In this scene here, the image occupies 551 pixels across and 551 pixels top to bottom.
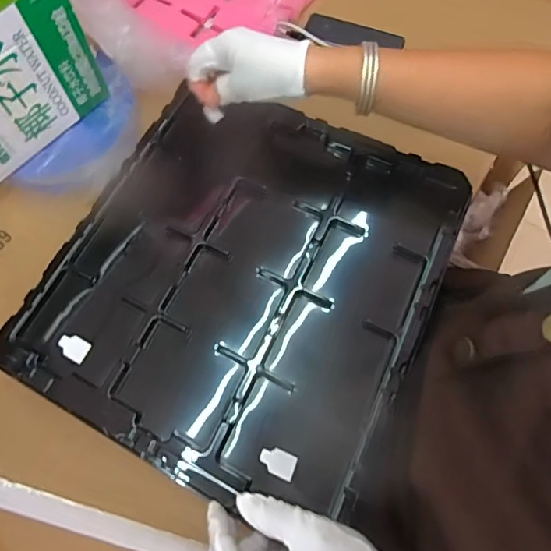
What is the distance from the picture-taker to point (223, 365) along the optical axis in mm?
441

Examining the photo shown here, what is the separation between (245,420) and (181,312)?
0.361 ft

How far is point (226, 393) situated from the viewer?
434 mm

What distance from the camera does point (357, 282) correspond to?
475 millimetres

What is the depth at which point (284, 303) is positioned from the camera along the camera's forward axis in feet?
1.52

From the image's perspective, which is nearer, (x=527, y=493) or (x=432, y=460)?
(x=527, y=493)

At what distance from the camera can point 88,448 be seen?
50.7cm

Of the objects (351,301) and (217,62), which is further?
(351,301)

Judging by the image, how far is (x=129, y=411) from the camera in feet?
1.39

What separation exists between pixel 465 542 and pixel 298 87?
33.8 cm

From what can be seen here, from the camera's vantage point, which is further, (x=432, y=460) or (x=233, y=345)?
(x=233, y=345)

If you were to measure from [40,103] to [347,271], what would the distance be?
1.245ft

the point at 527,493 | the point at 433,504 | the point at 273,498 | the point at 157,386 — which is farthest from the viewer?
the point at 157,386

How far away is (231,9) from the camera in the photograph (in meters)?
0.65

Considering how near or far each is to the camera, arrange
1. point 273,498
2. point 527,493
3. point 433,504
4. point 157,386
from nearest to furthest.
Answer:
point 527,493 → point 433,504 → point 273,498 → point 157,386

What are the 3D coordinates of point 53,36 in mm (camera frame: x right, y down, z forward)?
(-229, -246, 455)

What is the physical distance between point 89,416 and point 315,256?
0.25 metres

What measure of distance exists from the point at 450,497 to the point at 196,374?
0.21m

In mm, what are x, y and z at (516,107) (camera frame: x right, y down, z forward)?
(194, -138, 397)

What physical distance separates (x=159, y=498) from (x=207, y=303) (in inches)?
7.90

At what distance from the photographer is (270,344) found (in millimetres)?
450

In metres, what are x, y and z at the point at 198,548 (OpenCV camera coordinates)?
(-0.069, 0.229, 0.451)

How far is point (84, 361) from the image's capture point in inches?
17.30
